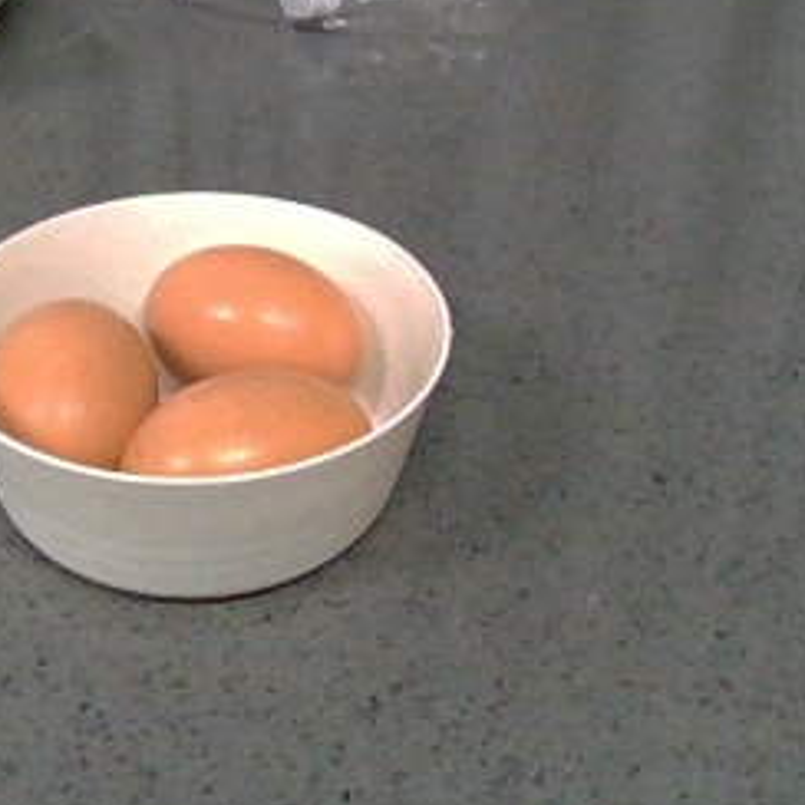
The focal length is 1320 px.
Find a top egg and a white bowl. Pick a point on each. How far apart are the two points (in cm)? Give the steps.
Top egg: pixel (232, 308), depth: about 32.2 cm
White bowl: pixel (130, 532), depth: about 26.9 cm
Gap in the image plane: about 4.8 cm
Depth gap = 32.2 - 26.9 = 5.3 cm
Straight-line distance = sqrt(gap in the image plane^2 + depth gap^2) = sqrt(4.8^2 + 5.3^2) = 7.2 cm
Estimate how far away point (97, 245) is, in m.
0.35
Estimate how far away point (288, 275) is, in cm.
32.9
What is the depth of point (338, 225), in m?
0.34
